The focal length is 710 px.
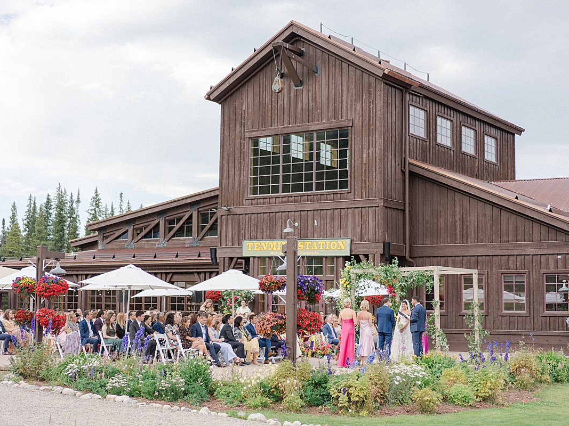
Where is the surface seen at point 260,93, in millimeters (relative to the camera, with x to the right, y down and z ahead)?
(-786, -3920, 23284)

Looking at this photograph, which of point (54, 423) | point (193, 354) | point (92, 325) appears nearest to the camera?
point (54, 423)

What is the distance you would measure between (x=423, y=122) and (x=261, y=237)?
6.47 m

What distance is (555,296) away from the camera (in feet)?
63.2

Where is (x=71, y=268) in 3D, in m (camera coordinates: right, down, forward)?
(-8.66, 2.25, 28.98)

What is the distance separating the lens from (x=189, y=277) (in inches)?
1027

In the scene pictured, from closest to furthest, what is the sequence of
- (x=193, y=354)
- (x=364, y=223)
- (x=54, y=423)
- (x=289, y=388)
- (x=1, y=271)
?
1. (x=54, y=423)
2. (x=289, y=388)
3. (x=193, y=354)
4. (x=364, y=223)
5. (x=1, y=271)

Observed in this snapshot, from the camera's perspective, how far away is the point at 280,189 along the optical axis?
22626 mm

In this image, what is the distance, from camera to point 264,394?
1044 cm

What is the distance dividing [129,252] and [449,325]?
13879 mm

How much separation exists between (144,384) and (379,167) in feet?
39.0

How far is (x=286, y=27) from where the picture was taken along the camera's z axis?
22.6 meters

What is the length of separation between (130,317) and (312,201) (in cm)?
787

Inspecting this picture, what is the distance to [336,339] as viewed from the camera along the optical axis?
726 inches

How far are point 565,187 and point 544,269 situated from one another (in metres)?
6.32

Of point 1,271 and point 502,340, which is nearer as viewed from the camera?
point 502,340

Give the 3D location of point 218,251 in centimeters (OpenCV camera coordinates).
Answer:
(-220, 127, 2365)

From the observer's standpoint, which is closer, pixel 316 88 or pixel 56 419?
pixel 56 419

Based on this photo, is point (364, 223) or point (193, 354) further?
point (364, 223)

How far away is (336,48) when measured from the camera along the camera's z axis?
848 inches

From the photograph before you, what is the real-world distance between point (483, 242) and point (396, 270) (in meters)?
3.90

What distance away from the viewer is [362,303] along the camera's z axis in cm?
1585

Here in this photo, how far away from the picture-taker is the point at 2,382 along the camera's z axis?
40.6 ft
